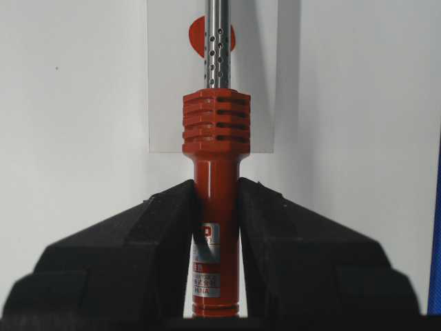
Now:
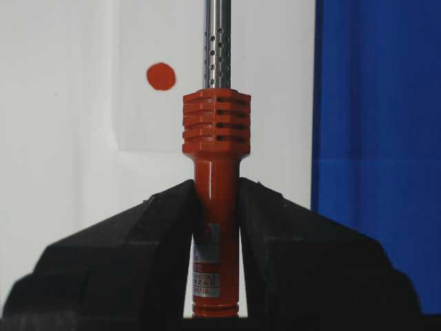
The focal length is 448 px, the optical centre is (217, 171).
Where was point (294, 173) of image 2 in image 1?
[405, 173]
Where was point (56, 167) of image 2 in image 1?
[57, 169]
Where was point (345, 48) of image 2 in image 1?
out of view
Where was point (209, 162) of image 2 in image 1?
moved
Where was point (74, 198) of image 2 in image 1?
[84, 213]
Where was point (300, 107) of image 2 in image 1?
[418, 73]
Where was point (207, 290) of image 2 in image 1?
moved
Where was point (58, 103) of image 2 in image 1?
[56, 75]
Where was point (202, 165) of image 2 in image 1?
moved
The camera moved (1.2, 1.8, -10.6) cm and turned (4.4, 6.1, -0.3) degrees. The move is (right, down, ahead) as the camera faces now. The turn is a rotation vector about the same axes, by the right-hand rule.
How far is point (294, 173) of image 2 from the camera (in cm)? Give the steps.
Same point in image 1: (405, 173)
Lens distortion: small
With the camera's turn undone = (405, 173) rotated by (-4.4, -6.1, 0.3) degrees = (352, 208)
Parallax in x = 352 - 294 = 58 px
Pixels from centre = 352 - 217 = 135 px
Depth = (focal length · move right - pixels from centre · move ahead) / parallax = (448 · 1.2 - 135 · (-10.6)) / 58 = (537.6 - (-1431)) / 58 = 1968.6 / 58 = 33.9 cm
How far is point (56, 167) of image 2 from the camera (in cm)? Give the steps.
Same point in image 1: (57, 169)
Lens distortion: small
With the camera's turn undone = (57, 169) rotated by (-4.4, -6.1, 0.3) degrees = (0, 203)
Parallax in x = 0 - 56 = -56 px
Pixels from centre = 0 - 217 = -217 px
Depth = (focal length · move right - pixels from centre · move ahead) / parallax = (448 · 1.2 - (-217) · (-10.6)) / (-56) = (537.6 - 2300.2) / (-56) = -1762.6 / (-56) = 31.5 cm
